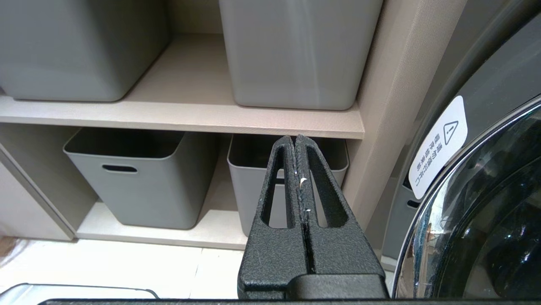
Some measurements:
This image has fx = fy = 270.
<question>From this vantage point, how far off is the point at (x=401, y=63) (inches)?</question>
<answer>Around 13.5in.</answer>
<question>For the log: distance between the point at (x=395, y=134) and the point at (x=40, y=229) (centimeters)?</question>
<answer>Around 91.5cm.</answer>
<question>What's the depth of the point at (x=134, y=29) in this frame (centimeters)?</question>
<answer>Around 56.3cm.</answer>
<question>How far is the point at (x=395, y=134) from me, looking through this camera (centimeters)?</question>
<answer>Around 40.9cm.</answer>
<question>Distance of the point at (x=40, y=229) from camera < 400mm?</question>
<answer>No.</answer>
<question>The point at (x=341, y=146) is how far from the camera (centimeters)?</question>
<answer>Around 61.6cm.</answer>
